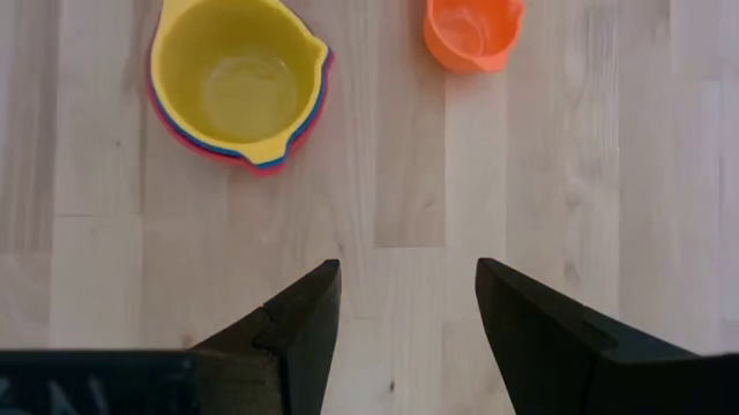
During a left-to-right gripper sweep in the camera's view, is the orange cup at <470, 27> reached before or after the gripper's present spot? after
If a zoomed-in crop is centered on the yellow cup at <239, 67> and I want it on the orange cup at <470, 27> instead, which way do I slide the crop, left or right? right
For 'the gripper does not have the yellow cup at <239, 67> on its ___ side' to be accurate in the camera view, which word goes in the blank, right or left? right
